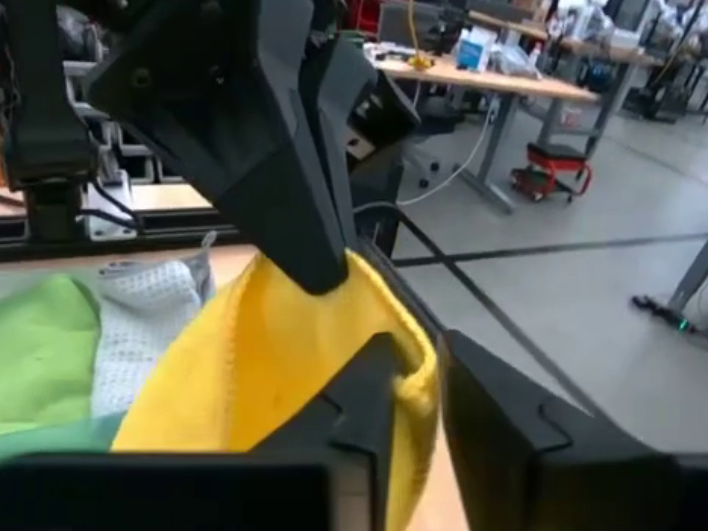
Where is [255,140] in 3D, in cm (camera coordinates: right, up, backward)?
(-2.4, 3.1, -12.2)

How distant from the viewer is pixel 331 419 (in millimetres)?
66

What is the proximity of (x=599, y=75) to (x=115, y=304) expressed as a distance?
4092 mm

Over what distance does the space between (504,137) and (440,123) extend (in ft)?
1.409

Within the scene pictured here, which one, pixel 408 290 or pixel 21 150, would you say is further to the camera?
pixel 408 290

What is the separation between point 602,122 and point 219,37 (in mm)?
4218

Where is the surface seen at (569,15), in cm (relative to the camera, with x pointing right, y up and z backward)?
(150.4, 174.0, -337.3)

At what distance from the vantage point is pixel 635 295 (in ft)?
8.116

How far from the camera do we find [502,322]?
208.1 cm

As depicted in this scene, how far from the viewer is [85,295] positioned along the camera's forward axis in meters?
0.448

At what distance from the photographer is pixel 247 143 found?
0.405 ft

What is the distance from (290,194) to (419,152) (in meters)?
3.443

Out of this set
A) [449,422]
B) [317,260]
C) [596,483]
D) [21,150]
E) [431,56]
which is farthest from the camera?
[431,56]

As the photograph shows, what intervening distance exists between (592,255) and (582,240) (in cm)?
17.5

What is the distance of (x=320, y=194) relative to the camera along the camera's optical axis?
0.120 m

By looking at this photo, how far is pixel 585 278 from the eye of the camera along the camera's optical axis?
2.536 m

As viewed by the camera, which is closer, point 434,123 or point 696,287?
point 696,287

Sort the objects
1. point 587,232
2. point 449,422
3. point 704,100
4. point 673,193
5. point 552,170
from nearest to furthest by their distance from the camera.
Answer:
point 449,422, point 587,232, point 552,170, point 673,193, point 704,100

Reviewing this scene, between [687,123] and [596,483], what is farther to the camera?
[687,123]

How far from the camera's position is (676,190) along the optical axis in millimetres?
4018

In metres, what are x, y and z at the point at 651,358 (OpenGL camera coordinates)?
(1.265, -0.396, -2.048)

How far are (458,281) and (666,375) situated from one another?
0.931 meters

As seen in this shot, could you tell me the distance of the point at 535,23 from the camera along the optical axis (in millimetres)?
3503
